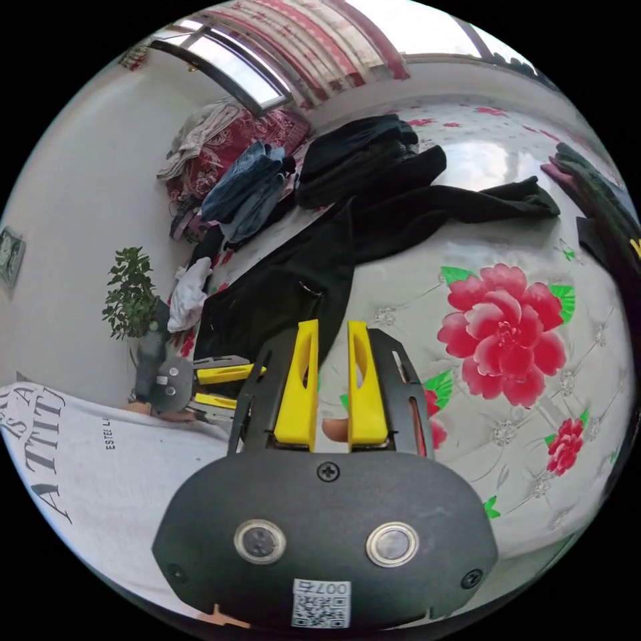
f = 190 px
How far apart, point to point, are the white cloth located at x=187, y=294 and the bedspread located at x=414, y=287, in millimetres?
818 millimetres
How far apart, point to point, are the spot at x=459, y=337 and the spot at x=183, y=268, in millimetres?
1482 millimetres
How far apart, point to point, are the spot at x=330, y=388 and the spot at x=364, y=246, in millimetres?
298 millimetres
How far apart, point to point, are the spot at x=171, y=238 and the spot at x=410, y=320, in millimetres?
1584 millimetres
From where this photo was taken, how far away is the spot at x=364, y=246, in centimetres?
38.0 centimetres
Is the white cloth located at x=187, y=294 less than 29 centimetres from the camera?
no
